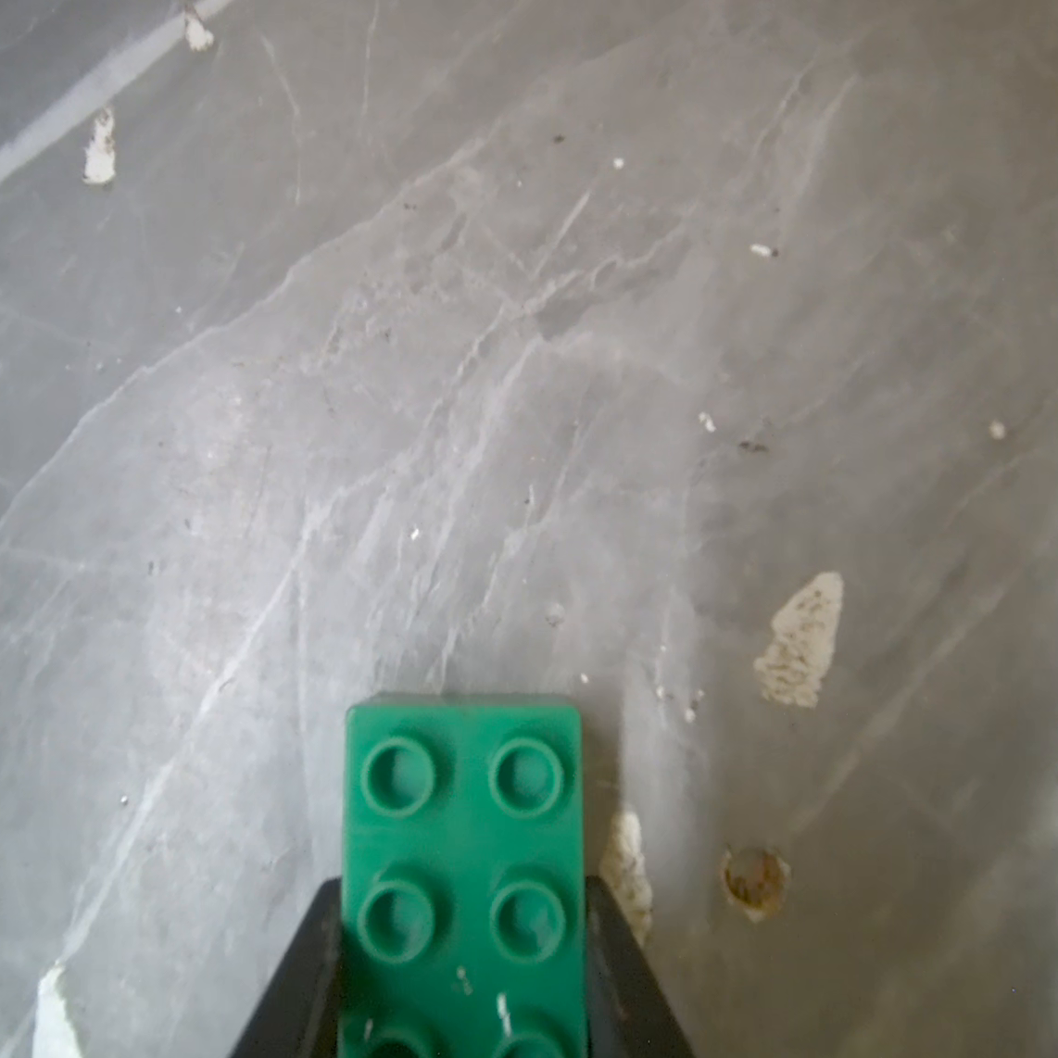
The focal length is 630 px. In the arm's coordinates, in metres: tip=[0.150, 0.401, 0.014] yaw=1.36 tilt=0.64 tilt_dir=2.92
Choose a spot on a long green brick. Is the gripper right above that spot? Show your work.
Long green brick: pixel (460, 799)
Spot straight below the gripper: (456, 916)
Error right in the picture ≈ 0.001 m
Error up in the picture ≈ 0.019 m
Picture right, in the arm's axes = (cos(yaw), sin(yaw)) = (cos(1.36), sin(1.36)) = (0.209, 0.978)
Picture up, in the arm's axes = (-sin(yaw), cos(yaw)) = (-0.978, 0.209)
Move = error right × picture right + error up × picture up = 0.001 × (0.209, 0.978) + 0.019 × (-0.978, 0.209) = (-0.018, 0.005) m
Goal = tip + move = (0.150, 0.401) + (-0.018, 0.005) = (0.132, 0.406) m
Distance to move = √((-0.018)² + 0.005²) = 0.019 m
Lined up (within 0.02 m)? 0.019 < 0.02, so yes
